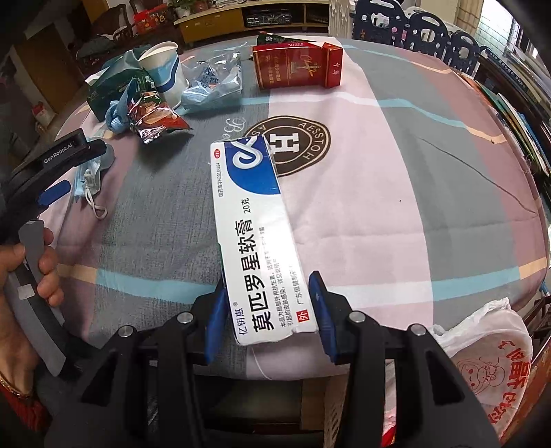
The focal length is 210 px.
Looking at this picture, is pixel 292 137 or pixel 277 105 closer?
pixel 292 137

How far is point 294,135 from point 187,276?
0.487 feet

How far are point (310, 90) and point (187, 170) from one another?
16.7cm

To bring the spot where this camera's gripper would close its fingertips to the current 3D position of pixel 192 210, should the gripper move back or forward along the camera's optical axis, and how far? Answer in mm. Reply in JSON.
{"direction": "forward", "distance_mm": 29}

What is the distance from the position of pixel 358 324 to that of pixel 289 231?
0.06 metres

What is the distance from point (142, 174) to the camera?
0.597 feet

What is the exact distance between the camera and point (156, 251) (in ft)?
0.48

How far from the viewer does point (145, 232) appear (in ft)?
0.51

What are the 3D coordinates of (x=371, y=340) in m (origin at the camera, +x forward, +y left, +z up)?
(0.060, -0.035, -0.041)

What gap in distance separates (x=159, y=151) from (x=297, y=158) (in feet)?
0.47

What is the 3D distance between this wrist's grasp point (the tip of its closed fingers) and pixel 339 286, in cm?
4.2

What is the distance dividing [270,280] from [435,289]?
4.84 inches

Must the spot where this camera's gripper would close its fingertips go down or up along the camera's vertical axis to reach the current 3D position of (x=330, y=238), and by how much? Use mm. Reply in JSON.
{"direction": "up", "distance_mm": 26}

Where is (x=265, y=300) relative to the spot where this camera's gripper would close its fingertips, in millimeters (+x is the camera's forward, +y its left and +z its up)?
(-33, 5, 0)

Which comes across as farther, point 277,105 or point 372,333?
point 277,105

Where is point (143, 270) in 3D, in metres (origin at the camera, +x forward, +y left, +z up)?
(0.141, 0.102, -0.037)

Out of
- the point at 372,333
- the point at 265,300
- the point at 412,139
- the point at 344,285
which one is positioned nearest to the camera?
the point at 372,333

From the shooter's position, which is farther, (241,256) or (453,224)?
(453,224)

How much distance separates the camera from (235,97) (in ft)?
0.65

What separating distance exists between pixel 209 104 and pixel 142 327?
0.729ft

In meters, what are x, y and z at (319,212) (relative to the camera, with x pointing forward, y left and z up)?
(0.148, -0.033, 0.008)

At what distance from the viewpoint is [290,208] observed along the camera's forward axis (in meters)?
0.15

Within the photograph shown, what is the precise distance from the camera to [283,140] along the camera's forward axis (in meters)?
0.18

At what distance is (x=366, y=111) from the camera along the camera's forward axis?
19.1 centimetres

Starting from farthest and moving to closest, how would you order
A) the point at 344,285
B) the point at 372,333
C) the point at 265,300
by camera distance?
the point at 344,285 → the point at 265,300 → the point at 372,333

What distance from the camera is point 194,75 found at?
0.24 meters

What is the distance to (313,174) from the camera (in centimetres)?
16.1
